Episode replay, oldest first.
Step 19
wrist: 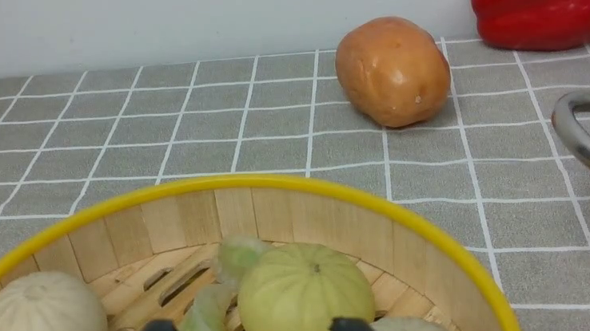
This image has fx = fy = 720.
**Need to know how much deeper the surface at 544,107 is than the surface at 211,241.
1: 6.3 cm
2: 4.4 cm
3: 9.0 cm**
1

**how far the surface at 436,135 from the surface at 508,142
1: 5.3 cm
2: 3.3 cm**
2

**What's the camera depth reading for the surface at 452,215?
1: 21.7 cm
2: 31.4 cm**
2

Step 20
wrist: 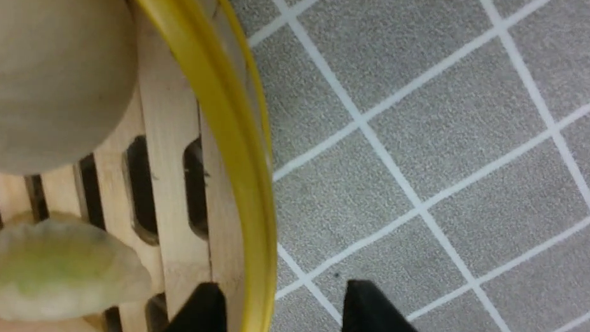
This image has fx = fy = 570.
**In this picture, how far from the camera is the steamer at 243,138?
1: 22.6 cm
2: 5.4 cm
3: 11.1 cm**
3

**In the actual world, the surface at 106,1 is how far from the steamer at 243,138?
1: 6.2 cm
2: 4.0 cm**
2

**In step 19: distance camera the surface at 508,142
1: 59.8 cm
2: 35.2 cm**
2

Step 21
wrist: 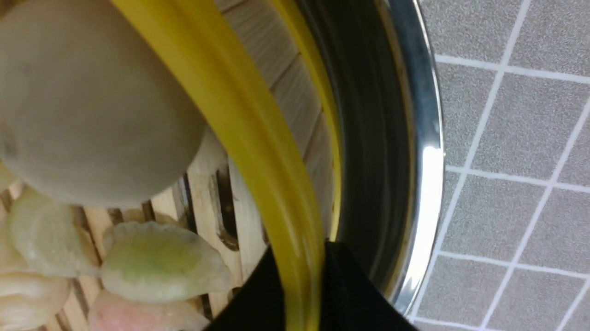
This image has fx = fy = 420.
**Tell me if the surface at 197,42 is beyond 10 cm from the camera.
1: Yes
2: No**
2

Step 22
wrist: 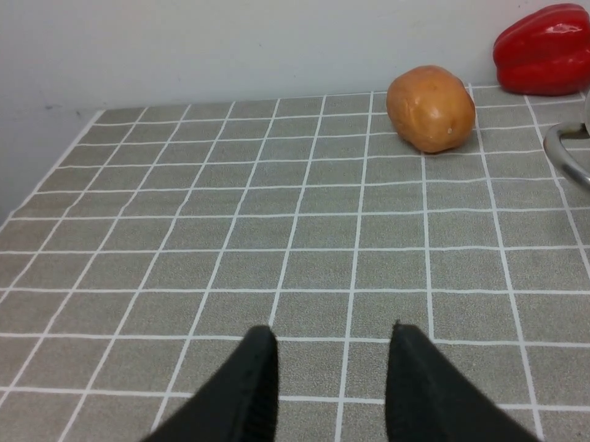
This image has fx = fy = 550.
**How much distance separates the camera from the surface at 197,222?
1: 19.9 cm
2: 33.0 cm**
2

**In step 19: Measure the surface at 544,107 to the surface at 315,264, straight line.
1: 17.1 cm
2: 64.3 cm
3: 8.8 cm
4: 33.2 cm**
1

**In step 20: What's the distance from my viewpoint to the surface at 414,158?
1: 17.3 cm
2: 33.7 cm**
1

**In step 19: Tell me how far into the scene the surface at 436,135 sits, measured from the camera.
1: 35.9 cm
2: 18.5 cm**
1

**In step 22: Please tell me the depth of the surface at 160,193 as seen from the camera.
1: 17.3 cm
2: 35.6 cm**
2

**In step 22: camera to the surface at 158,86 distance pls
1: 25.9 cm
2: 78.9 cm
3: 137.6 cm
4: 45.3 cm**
4

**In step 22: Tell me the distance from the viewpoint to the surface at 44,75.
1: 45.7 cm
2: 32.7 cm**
1

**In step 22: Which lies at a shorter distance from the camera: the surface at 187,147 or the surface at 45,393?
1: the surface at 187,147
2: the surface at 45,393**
2

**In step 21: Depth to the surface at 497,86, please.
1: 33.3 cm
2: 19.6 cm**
2

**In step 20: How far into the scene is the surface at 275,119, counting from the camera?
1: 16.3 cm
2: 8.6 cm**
1

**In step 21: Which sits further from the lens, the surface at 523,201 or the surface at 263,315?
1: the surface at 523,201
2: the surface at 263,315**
1

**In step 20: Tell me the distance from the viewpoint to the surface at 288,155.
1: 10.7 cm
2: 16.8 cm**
2

